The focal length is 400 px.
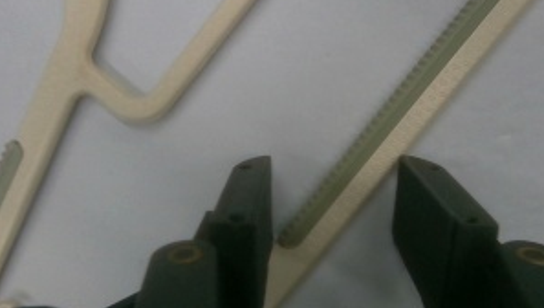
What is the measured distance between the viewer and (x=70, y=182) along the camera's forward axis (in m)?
0.120

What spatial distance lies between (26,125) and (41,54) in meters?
0.021

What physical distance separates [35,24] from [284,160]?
8.4cm

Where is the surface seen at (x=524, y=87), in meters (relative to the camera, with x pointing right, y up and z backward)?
(0.069, 0.018, -0.105)

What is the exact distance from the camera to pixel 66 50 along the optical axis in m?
0.118

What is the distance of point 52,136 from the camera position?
0.117 metres

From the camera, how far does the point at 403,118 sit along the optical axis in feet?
0.350

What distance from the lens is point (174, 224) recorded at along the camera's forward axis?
115 millimetres

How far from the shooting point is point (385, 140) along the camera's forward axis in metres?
0.107

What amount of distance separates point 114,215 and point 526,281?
0.341ft

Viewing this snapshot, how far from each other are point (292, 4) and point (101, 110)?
6.3 centimetres

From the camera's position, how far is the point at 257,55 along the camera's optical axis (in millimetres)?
114

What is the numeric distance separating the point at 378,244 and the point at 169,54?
0.258 ft

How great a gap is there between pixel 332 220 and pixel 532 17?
7.8cm

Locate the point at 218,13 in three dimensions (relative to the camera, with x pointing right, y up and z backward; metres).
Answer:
(-0.015, 0.039, -0.114)

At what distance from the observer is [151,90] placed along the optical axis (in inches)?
4.59

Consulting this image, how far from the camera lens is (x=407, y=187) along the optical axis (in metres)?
0.086

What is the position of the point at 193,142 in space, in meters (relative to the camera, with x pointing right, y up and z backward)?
(-0.022, 0.003, -0.116)
